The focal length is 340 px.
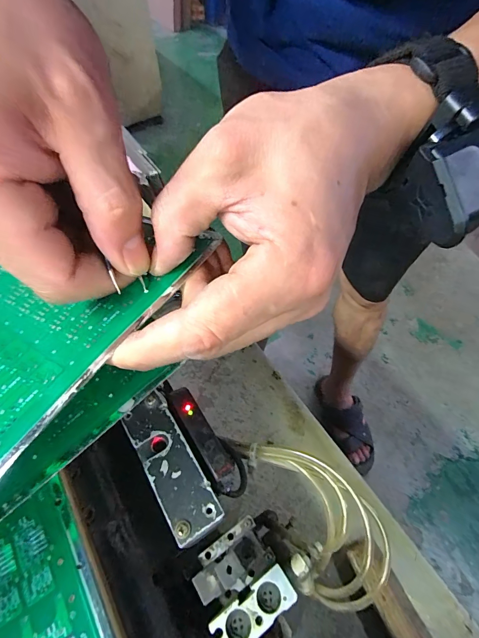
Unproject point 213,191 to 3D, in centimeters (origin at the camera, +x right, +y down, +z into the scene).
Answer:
(-1.0, -4.9, 12.8)

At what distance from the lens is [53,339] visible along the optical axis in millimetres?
144

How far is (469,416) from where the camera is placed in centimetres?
108.0

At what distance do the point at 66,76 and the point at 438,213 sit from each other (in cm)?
14.3

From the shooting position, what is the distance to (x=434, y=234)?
14.3 cm

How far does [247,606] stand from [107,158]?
206 millimetres

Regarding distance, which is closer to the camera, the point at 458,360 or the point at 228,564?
the point at 228,564

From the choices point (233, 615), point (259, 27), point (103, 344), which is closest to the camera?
point (103, 344)

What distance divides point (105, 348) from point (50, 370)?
0.075 ft

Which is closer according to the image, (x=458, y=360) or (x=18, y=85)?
(x=18, y=85)

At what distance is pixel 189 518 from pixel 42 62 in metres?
0.194

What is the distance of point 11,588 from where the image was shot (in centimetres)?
13.7

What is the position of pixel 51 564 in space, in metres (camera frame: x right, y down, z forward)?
(-0.079, 0.103, 0.142)

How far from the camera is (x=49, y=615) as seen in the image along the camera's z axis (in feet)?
0.436

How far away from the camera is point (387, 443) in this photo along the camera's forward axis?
3.389 feet

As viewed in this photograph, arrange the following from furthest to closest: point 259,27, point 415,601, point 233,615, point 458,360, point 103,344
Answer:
point 458,360 → point 259,27 → point 415,601 → point 233,615 → point 103,344

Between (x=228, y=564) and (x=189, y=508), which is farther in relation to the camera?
(x=189, y=508)

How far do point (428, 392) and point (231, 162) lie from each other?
1.289m

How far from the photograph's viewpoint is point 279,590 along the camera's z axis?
6.49 inches

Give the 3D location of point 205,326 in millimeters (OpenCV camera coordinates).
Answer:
(-12, 3, 117)

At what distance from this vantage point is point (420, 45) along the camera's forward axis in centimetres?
14.7

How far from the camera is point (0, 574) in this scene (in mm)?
139

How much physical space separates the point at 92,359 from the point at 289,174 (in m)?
0.101
